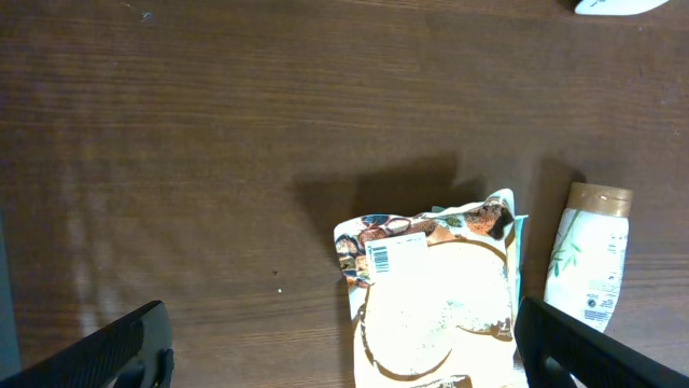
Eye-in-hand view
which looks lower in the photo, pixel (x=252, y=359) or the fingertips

pixel (x=252, y=359)

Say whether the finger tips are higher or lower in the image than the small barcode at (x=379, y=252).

lower

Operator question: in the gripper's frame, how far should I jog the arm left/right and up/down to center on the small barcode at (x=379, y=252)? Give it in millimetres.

right: 28mm and down: 91mm

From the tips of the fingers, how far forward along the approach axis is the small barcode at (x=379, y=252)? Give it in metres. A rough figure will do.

around 0.16m

